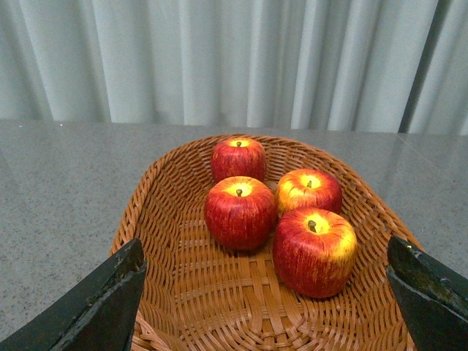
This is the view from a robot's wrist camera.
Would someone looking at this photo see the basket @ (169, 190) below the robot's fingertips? No.
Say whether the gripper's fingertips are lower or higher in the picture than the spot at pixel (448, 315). The gripper's fingertips are higher in the picture.
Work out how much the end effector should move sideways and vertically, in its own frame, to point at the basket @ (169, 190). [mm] Move the gripper 84 mm left and 112 mm down.
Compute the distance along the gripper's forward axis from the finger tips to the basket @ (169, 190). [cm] 21.3 cm more.
